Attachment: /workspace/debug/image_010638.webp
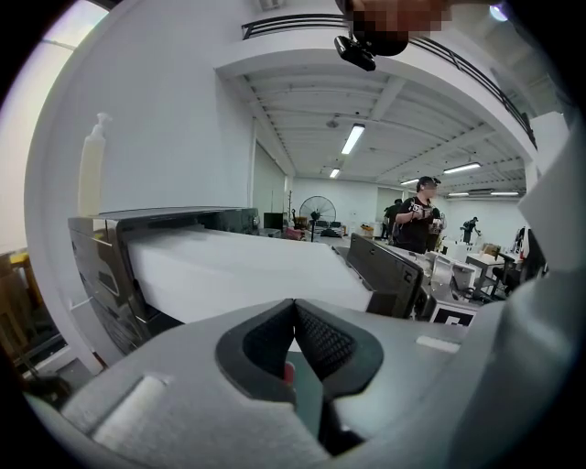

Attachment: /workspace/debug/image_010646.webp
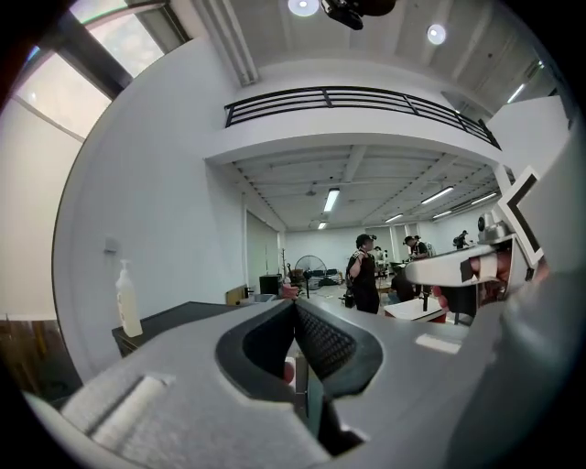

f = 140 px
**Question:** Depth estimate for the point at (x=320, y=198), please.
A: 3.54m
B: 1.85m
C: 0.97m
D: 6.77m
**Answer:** A

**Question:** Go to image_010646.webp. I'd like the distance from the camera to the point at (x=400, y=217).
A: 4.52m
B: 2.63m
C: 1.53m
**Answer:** A

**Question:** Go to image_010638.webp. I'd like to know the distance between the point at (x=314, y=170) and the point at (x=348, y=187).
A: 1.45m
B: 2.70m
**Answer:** A

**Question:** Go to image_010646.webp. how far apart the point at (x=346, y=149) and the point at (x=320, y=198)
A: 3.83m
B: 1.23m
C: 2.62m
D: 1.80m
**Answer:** D

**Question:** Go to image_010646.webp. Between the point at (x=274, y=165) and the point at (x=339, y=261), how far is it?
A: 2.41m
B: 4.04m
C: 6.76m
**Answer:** B

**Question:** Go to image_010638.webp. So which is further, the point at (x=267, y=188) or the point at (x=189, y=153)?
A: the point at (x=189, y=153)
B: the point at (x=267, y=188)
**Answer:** B

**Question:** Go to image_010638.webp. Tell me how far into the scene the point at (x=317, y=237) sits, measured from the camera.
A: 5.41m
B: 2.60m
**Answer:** A

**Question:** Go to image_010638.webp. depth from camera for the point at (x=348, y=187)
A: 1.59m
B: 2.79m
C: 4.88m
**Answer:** C

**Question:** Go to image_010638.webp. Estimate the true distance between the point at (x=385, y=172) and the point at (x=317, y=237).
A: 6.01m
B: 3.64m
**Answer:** B

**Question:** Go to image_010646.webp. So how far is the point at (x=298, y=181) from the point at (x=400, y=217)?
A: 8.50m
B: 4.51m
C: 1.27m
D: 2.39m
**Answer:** B

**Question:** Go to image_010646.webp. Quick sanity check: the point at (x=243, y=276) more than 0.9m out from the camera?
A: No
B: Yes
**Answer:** B

